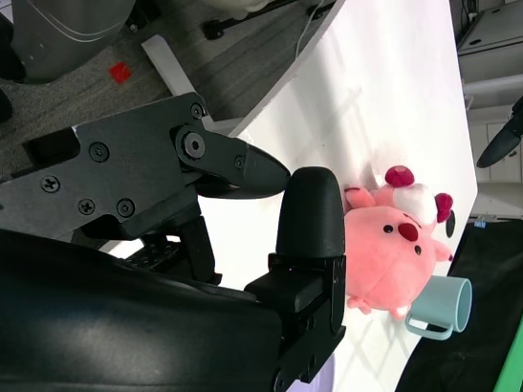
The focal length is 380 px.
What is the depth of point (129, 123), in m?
0.079
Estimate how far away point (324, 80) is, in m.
0.423
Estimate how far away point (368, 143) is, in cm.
51.2
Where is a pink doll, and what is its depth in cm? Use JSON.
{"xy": [393, 252], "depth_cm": 39.8}
